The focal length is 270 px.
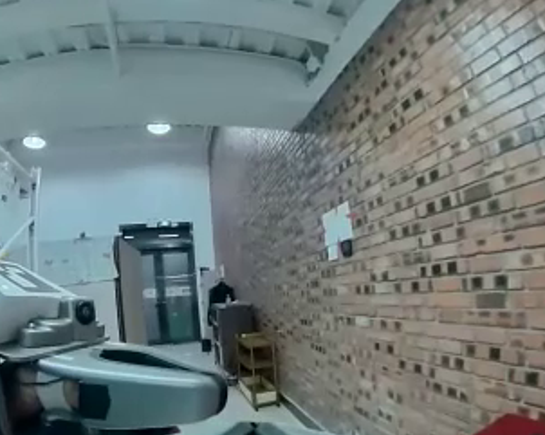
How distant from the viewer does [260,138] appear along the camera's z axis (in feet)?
10.51

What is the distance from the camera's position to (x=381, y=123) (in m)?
1.34

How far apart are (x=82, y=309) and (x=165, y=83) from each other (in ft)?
6.35

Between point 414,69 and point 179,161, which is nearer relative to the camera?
point 414,69

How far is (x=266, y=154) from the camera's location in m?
3.02

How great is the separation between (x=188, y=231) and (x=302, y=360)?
12.828 ft

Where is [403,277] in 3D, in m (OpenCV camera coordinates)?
(0.593, 0.248, 1.155)

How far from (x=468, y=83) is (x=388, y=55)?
19.93 inches

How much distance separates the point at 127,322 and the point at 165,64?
214.4 cm

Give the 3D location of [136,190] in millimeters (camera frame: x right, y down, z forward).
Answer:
(-2640, -613, 5101)

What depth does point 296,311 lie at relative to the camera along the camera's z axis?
2.20 metres

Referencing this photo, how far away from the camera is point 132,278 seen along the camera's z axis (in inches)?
100.94

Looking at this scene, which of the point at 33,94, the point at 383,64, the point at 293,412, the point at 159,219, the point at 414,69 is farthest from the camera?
the point at 159,219

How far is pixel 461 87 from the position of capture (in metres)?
0.91

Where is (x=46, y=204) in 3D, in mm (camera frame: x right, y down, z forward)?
(-4302, -464, 4406)

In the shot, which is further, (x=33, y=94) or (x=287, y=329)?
(x=287, y=329)

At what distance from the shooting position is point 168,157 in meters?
5.53

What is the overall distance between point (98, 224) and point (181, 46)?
4097 millimetres

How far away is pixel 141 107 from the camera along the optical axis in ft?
6.01

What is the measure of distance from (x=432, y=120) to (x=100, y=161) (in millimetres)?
5686

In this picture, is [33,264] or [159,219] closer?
[33,264]

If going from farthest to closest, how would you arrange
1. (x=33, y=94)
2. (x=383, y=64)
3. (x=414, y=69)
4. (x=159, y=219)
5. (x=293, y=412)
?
(x=159, y=219)
(x=293, y=412)
(x=33, y=94)
(x=383, y=64)
(x=414, y=69)

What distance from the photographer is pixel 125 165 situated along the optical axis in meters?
5.17
